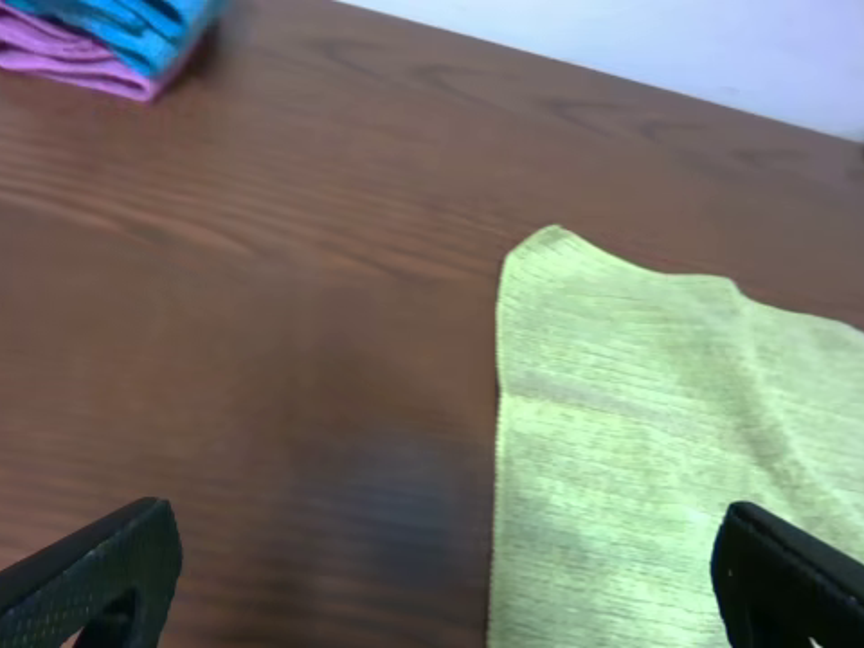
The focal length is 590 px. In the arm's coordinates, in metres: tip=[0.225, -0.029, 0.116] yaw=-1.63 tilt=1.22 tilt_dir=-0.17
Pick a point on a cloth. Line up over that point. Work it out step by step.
Cloth: at (695, 398)
Where the gripper would land: below the image
Offset right in the image ≈ 0.178 m
Offset up in the image ≈ 0.145 m
Image right, in the arm's axes = (cos(yaw), sin(yaw)) = (cos(-1.63), sin(-1.63)) = (-0.059, -0.998)
Image up, in the arm's axes = (-sin(yaw), cos(yaw)) = (0.998, -0.059)
Move = offset right × image right + offset up × image up = 0.178 × (-0.059, -0.998) + 0.145 × (0.998, -0.059) = (0.134, -0.186) m
Goal = tip + move = (0.225, -0.029) + (0.134, -0.186) = (0.359, -0.215) m
Length of the move = √(0.134² + (-0.186)²) = 0.229 m
Lined up before moving (within 0.02 m)? 0.229 ≥ 0.02, so no
